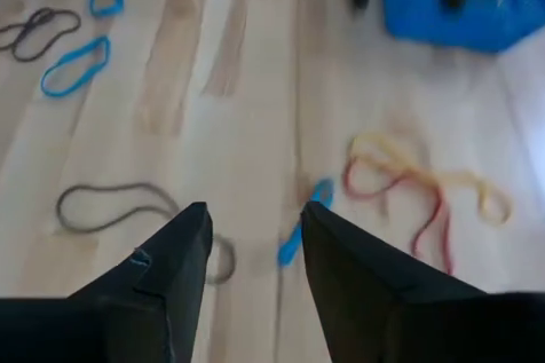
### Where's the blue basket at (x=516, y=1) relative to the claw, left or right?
Right, as far as I can tell.

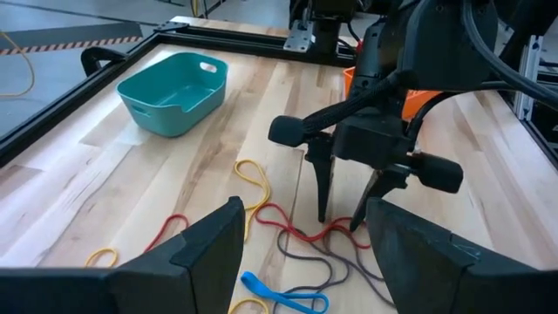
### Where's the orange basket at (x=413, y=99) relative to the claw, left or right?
Right, as far as I can tell.

